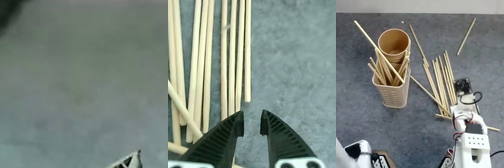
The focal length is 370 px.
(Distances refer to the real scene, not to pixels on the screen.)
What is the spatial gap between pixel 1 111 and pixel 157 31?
22.4 centimetres

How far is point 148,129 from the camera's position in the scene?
397 mm

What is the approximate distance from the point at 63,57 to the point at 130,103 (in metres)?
0.129

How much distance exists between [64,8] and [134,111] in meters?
0.231

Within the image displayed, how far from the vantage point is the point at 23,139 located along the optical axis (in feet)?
1.461

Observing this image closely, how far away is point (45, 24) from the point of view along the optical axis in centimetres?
56.5

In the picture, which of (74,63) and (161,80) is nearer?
(161,80)

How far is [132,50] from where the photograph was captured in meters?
0.478

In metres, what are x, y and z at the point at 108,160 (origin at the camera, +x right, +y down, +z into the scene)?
(0.026, 0.081, 0.390)

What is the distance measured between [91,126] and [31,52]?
164 mm

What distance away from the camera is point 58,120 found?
44.7cm

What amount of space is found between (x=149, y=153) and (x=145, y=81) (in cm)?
9.9

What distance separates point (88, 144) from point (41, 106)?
0.089 meters

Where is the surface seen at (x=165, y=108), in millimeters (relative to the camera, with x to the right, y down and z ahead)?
(91, 28, 407)

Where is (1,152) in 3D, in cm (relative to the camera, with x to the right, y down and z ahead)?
(-9.2, 8.0, 44.4)

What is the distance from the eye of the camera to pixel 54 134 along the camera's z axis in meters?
0.435

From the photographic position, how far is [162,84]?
1.409 feet

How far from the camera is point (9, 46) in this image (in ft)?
1.832

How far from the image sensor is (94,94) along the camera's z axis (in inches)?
17.86
